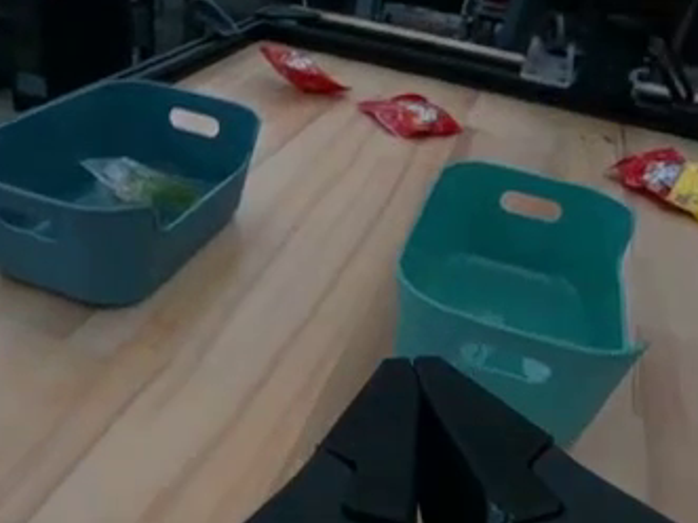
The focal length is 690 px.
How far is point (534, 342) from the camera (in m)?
0.253
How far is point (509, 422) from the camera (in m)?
0.080
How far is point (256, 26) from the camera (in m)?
0.739
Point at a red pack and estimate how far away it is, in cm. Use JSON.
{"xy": [292, 64], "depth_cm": 62.2}
